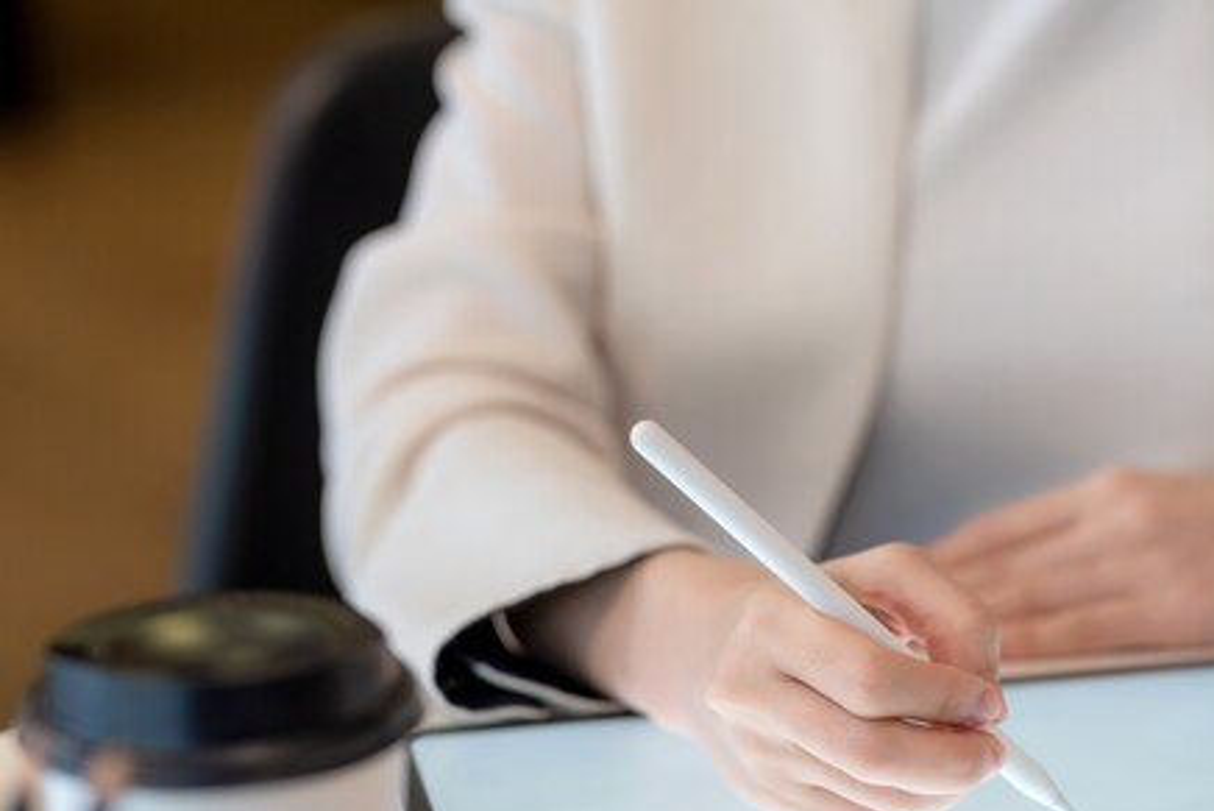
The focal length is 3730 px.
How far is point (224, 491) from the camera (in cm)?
147.7
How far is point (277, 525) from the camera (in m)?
1.481
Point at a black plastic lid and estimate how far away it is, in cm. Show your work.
Pixel: (221, 689)
Edges: (26, 695), (413, 684)
Size in the image = sqrt((413 - 26)**2 + (695 - 684)**2) = 387 px
Physical size ~ 8.5 cm
Distance from the camera = focal length * physical size / size in the image = 3730 * 8.5 / 387 = 81.9 cm
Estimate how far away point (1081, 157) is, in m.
1.393
